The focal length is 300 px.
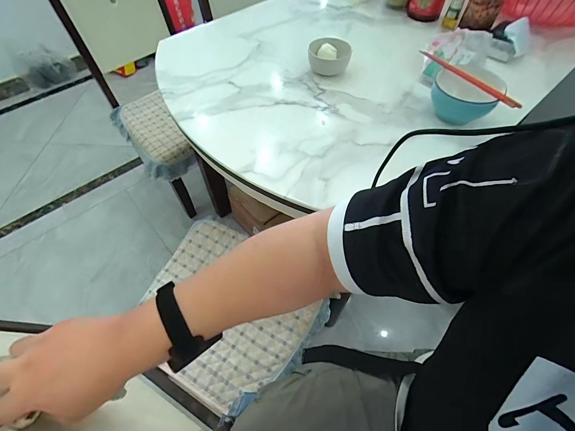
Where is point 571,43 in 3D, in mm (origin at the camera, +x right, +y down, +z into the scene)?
(830, -503, 885)

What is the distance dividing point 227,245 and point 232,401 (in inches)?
15.51

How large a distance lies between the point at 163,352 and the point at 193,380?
1.555ft

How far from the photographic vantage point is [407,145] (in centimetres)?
60.2

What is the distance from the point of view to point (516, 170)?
0.690ft

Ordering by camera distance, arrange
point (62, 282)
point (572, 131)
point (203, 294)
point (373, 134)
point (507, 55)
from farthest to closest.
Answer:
point (62, 282), point (507, 55), point (373, 134), point (203, 294), point (572, 131)

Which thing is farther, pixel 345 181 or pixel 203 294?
pixel 345 181

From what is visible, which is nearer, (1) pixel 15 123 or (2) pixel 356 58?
(2) pixel 356 58

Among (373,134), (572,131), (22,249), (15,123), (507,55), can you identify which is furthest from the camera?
(15,123)

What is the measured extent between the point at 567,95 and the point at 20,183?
2.379 m

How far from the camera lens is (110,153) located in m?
1.775

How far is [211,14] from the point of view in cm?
127.7

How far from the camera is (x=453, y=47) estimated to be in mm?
724

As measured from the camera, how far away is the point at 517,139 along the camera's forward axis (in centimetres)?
22.4

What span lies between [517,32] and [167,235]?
1439 mm

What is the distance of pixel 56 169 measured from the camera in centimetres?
174.2

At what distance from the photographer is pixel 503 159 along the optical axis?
0.224 meters

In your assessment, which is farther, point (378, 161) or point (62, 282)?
point (62, 282)

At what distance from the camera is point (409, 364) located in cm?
53.0

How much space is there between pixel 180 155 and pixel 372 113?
0.782 metres

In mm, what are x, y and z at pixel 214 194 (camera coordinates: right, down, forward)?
(-330, -96, 1359)

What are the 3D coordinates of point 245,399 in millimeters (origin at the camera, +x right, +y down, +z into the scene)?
(-92, 403, 654)

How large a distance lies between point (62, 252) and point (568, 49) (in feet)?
6.556
